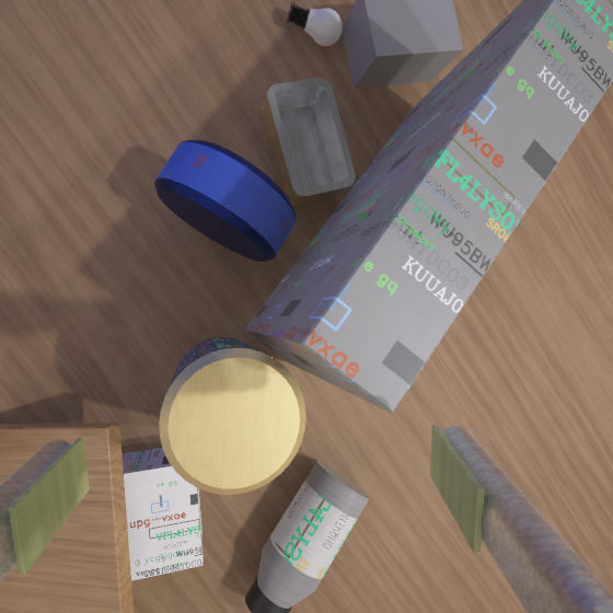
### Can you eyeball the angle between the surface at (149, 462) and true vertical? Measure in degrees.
0

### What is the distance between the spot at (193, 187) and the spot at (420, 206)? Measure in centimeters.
13

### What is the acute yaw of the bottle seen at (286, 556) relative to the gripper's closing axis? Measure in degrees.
54

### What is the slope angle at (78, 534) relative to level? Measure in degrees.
30

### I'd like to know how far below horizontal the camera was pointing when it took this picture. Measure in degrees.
76

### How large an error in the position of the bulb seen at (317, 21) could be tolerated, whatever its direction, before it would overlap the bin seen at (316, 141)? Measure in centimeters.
4

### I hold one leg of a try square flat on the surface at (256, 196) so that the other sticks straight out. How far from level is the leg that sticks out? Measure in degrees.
71

